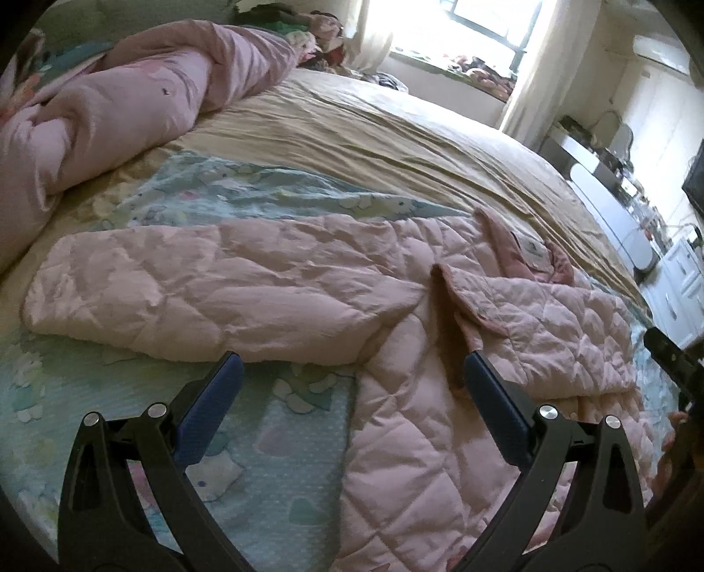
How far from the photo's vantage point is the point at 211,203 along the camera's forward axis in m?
0.346

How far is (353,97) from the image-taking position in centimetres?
88.9

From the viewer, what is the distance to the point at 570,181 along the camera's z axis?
1606 millimetres

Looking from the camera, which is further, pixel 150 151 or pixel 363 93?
pixel 363 93

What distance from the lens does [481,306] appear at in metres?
0.247

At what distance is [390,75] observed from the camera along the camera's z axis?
6.279 ft

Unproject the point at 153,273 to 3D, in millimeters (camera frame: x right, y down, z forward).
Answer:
(-193, -7, 214)

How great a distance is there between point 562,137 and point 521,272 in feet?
8.348

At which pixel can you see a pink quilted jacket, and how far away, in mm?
(440,317), 256 mm

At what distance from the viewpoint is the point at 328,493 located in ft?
0.527

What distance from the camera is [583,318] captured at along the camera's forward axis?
0.881 ft

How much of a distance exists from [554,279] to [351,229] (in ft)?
1.130

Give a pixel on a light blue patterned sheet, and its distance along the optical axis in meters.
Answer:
(282, 431), 0.188 meters

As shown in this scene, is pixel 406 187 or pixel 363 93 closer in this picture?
pixel 406 187

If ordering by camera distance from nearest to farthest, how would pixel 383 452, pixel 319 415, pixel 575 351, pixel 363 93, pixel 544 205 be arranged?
pixel 383 452 → pixel 319 415 → pixel 575 351 → pixel 544 205 → pixel 363 93

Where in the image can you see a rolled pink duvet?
(110, 110)

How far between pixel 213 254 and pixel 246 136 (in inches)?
15.13

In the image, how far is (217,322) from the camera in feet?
0.649

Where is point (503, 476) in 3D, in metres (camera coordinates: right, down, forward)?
(0.124, 0.160, 0.152)

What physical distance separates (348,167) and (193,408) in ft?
1.546
